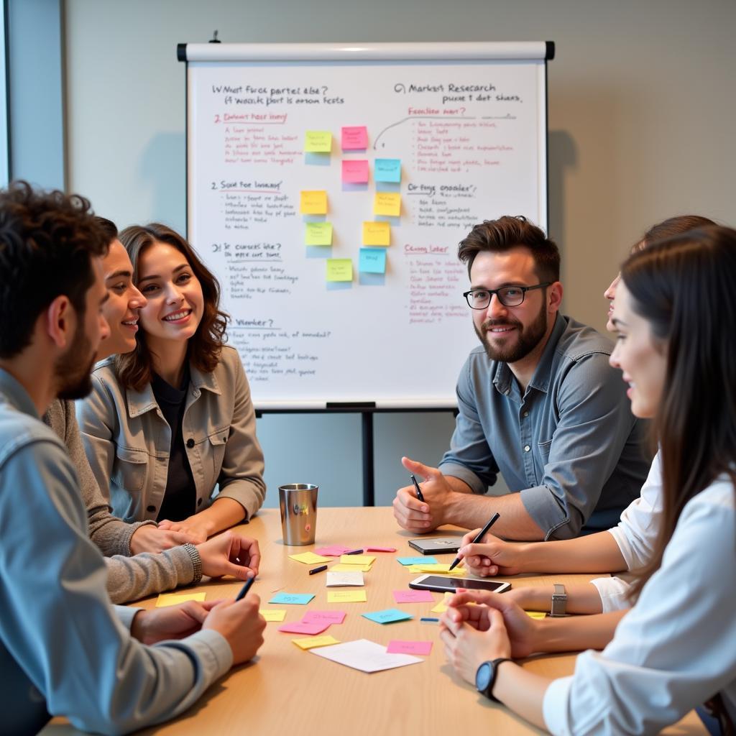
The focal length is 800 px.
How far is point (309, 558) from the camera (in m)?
1.692
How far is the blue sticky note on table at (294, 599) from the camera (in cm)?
144.4
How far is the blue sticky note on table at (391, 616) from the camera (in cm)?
135.7
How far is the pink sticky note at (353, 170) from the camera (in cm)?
319.1
